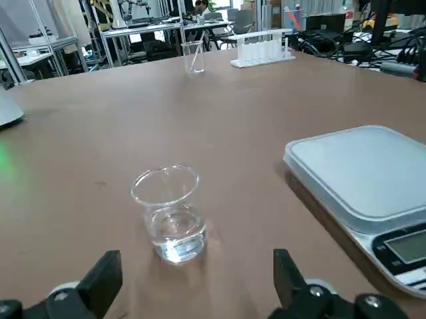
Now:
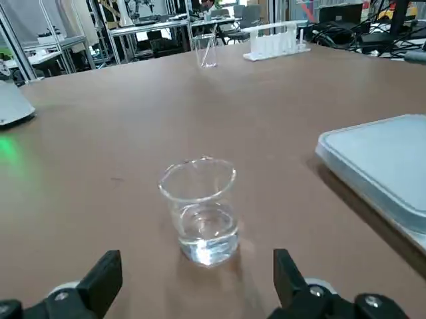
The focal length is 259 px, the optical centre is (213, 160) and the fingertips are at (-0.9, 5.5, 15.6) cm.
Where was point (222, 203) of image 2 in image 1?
[189, 206]
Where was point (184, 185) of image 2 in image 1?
[156, 190]
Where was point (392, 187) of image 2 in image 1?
[342, 194]
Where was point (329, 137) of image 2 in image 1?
[295, 145]
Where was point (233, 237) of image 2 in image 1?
[200, 237]
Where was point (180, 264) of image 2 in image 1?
[152, 263]
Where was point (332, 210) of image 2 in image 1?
[293, 213]
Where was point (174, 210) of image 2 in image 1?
[146, 214]
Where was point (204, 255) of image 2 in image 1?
[172, 254]
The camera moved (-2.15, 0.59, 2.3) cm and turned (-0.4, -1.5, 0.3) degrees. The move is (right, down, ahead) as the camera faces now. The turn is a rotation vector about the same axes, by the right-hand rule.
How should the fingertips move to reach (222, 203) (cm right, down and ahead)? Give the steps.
Match in image 1: (189, 206)
Lens distortion: small
With the camera's turn undone = (189, 206) rotated by (0.4, 1.5, -0.3) degrees = (196, 204)
Shift in x = 196 − 222 = -26 px
Pixels from centre = 196 − 213 = -17 px
Depth = (focal length × move right − pixels from centre × move ahead) ÷ shift = (259 × (-2.15) − (-17) × 2.3) ÷ (-26) = (-556.85 − (-39.1)) ÷ (-26) = -517.75 ÷ (-26) = 19.9 cm
Right of the camera = (x − centre x) × depth ÷ focal length = (222 − 213) × 19.9 ÷ 259 = 0.7 cm
Down from the camera = (y − centre y) × depth ÷ focal length = (203 − 160) × 19.9 ÷ 259 = 3.3 cm
From the fingertips = (right, down, depth) − fingertips = (0.7, 3.3, 19.9) − (-0.9, 5.5, 15.6) = (1.6, -2.2, 4.3) cm
Between the fingers? no
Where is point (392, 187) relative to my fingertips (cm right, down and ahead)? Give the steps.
Match in image 1: (342, 194)
Lens distortion: small
With the camera's turn undone = (342, 194) rotated by (0.4, 1.5, -0.3) degrees = (351, 192)
Shift in x = 351 − 392 = -41 px
Pixels from centre = 351 − 213 = 138 px
Depth = (focal length × move right − pixels from centre × move ahead) ÷ shift = (259 × (-2.15) − 138 × 2.3) ÷ (-41) = (-556.85 − 317.4) ÷ (-41) = -874.25 ÷ (-41) = 21.3 cm
Right of the camera ≈ 14.9 cm
Down from the camera ≈ 2.2 cm
From the fingertips = (right, down, depth) − fingertips = (14.9, 2.2, 21.3) − (-0.9, 5.5, 15.6) = (15.8, -3.3, 5.7) cm
Between the fingers? no
